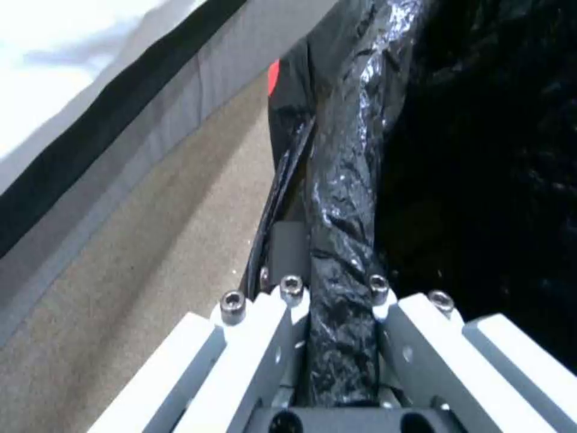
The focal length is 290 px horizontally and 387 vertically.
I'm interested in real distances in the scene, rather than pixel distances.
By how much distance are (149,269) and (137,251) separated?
35 mm

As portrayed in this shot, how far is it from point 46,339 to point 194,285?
0.707ft

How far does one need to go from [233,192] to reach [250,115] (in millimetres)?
180

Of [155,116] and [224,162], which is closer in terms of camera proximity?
[155,116]

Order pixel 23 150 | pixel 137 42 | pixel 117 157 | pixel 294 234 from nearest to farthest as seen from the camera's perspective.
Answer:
pixel 294 234 → pixel 23 150 → pixel 137 42 → pixel 117 157

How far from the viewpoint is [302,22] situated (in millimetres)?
813

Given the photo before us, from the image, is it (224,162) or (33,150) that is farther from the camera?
(224,162)

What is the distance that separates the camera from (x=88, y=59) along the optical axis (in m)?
0.250

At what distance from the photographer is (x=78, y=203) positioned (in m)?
0.419

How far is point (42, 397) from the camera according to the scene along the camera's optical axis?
398 millimetres

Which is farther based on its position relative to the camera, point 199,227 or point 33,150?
point 199,227

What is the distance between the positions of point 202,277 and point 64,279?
219mm

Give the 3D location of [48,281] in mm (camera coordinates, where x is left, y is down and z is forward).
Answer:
(340, 71, 414)

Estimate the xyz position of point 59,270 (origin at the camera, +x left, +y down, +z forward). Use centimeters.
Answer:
(33.5, 6.1, 42.6)

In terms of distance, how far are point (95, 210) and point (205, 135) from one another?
0.266 m

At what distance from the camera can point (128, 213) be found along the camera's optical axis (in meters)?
0.542

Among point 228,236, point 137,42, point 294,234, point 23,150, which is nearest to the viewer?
point 294,234

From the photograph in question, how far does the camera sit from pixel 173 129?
1.847 feet

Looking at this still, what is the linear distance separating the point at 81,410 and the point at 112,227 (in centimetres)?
22.6

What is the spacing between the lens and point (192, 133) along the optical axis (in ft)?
2.143

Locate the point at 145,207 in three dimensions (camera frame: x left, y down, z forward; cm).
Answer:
(26.9, -1.1, 55.2)

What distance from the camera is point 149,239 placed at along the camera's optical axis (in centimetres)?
52.6

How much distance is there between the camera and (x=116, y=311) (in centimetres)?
46.3
